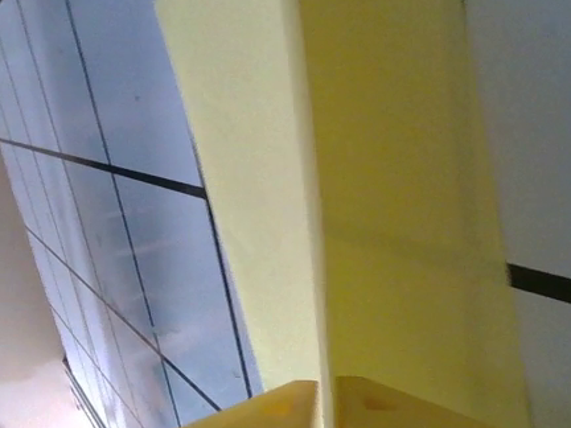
> distance from camera to the surface at column 565, row 389?
About 7.8 centimeters from the camera.
> how far is the surface at column 413, row 389 from the surface at column 565, row 389 in real life
approx 3.5 centimeters
> From the surface at column 372, row 336, how far is the surface at column 547, row 293?
Around 4.4 centimeters, point to point.
> Report the depth value at the surface at column 245, row 132.
It's 12.9 centimeters away.
> Would you say the surface at column 156, row 322 or the surface at column 372, row 336 is farther from the camera?
The surface at column 156, row 322, I'd say.
> Please determine how far apart the surface at column 157, row 389 and the surface at column 245, row 132 are.
The distance is about 22.4 centimeters.
> The surface at column 547, row 293 and the surface at column 157, row 389: which one is nearer to the camera?
Going with the surface at column 547, row 293.
